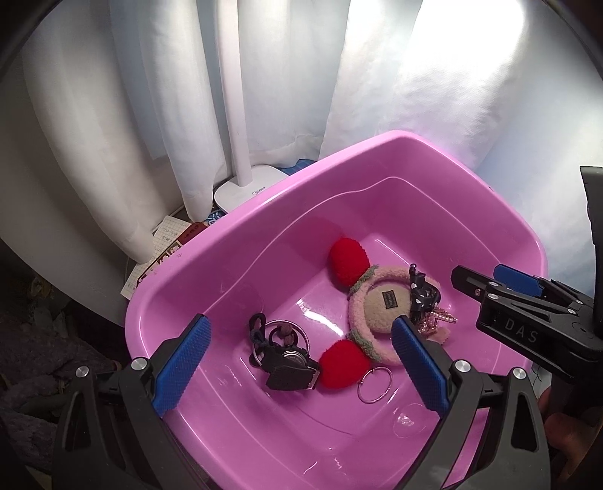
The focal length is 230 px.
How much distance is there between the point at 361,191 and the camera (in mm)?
260

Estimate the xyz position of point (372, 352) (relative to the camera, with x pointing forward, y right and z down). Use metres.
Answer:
(0.250, 0.085, 0.121)

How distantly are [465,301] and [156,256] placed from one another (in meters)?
0.51

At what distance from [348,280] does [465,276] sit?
6.91 inches

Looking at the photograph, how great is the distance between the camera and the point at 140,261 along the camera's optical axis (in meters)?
0.33

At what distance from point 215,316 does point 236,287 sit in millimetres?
36

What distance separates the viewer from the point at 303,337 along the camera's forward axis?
0.29 meters

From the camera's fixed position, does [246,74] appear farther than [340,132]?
No

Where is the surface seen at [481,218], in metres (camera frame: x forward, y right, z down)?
(0.221, 0.222, -0.041)

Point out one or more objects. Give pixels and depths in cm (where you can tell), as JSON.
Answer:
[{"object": "thin loose metal hoop", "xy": [374, 385]}, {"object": "pink plastic tub", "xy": [241, 241], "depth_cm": 17.0}, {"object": "dark cord", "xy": [288, 364]}]

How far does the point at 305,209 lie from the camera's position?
0.677 feet

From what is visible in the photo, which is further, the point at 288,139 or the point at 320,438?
the point at 288,139

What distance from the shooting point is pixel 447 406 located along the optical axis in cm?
5.2

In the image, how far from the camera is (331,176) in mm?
201

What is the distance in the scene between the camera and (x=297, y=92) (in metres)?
0.33

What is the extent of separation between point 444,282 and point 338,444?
0.932ft

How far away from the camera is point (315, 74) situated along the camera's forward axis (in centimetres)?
31.1

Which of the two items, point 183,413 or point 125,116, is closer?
point 183,413
